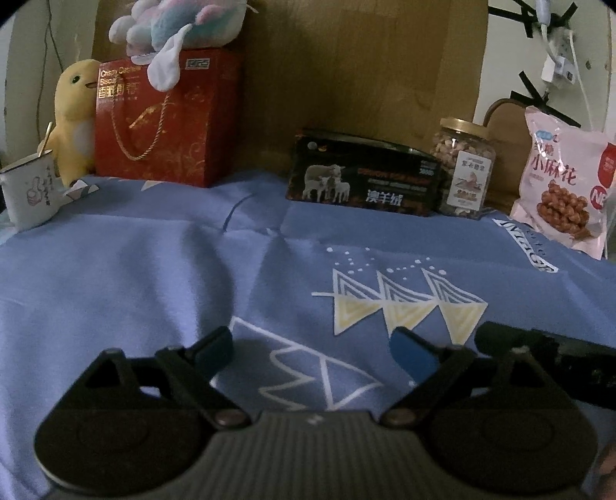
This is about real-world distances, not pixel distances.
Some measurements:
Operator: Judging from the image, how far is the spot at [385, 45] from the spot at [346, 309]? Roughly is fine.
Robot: Around 414 millimetres, point to point.
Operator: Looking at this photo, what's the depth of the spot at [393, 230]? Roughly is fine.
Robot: I'd estimate 299 millimetres.
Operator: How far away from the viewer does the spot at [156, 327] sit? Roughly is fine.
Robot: About 149 millimetres from the camera.
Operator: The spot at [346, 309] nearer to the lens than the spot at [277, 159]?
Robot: yep
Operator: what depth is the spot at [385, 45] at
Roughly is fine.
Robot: Approximately 341 millimetres.
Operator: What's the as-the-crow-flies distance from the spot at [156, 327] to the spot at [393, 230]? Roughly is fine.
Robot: ~245 millimetres
